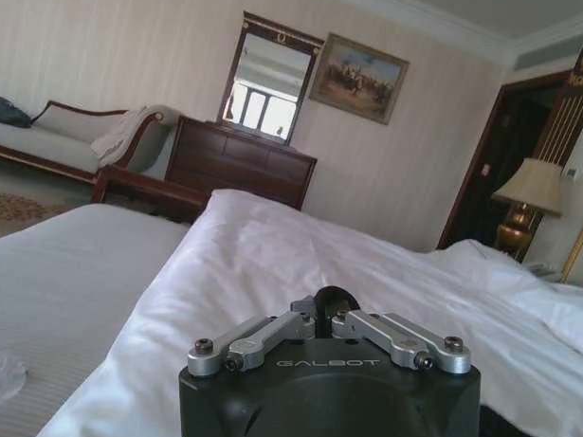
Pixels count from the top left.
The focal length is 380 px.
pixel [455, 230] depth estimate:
366 cm
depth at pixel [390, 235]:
381 cm
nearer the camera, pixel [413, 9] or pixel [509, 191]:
Pixel [509, 191]
